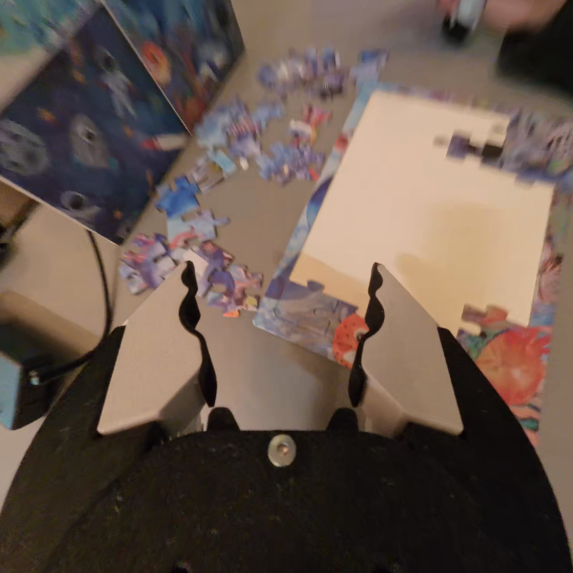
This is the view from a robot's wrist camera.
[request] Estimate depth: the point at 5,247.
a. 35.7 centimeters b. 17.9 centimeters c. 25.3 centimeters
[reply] c.
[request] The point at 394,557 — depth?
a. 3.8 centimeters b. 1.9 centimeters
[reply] a.
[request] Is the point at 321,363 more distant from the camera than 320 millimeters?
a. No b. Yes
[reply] a.
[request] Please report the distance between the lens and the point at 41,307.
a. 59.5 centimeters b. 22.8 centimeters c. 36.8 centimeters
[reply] b.
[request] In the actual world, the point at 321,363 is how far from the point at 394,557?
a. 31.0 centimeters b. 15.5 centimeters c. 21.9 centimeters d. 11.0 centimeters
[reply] b.
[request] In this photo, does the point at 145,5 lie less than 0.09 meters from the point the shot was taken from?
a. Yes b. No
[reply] b.
